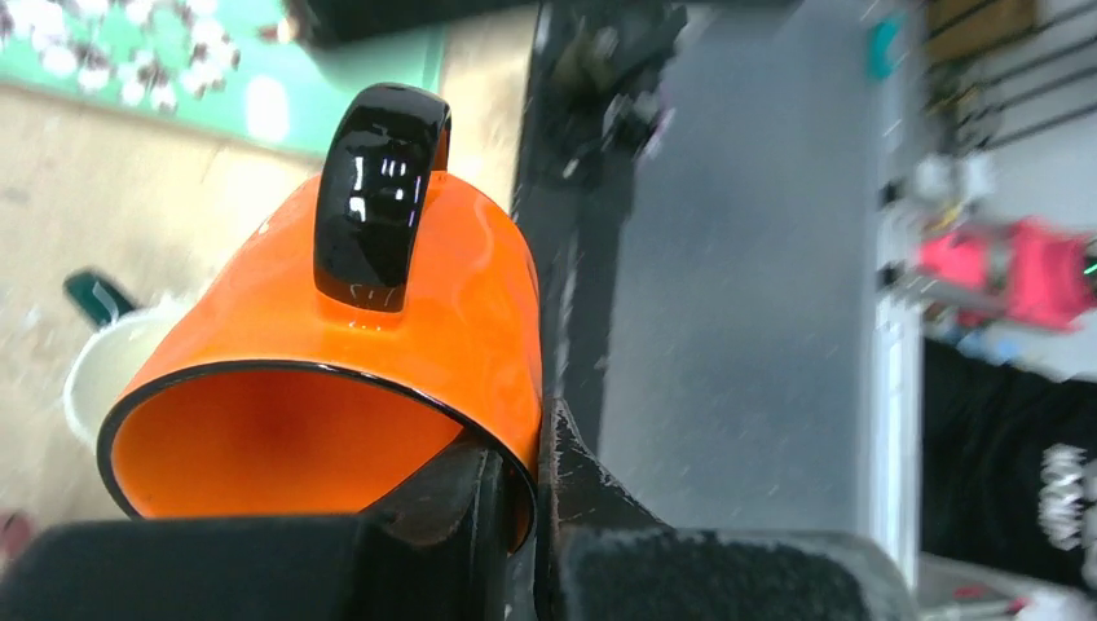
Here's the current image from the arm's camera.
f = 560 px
Packing a shelf left to right in the order shown in the photo, does the teal handle near (x=97, y=296) go in after or before the orange mug?
(A) before (B) after
(A) before
To crop this photo so the black handle near (x=390, y=142) stays in but the teal handle near (x=97, y=296) is cut off, which side should I trim from, right or left?
(A) right (B) left
(B) left
With equal real widths, which would appear narrower in the image: the black handle near (x=390, y=142) or the teal handle near (x=97, y=296)?
(A) the teal handle (B) the black handle
(A) the teal handle
Under the rule 'ignore the black handle near (x=390, y=142) unless it is the nearer of it and the teal handle near (x=97, y=296) to the lens', is the black handle near (x=390, y=142) ignored?
(A) yes (B) no
(B) no
